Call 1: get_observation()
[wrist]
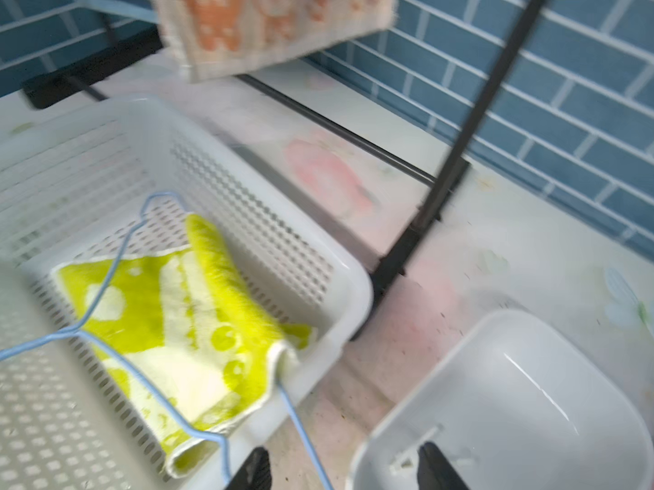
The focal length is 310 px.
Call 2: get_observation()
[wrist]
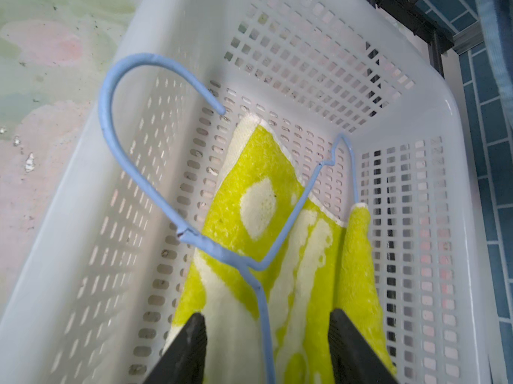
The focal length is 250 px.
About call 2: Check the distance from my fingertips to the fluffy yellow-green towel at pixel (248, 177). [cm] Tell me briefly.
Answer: The fluffy yellow-green towel at pixel (248, 177) sits 10.0 centimeters from the gripper's fingertips.
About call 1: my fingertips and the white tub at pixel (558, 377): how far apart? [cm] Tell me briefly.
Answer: Straight-line range from the fingertips to the white tub at pixel (558, 377): 29.7 centimeters.
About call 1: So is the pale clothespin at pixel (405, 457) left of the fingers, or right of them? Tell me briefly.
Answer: To line up with the pale clothespin at pixel (405, 457), the gripper must shift right.
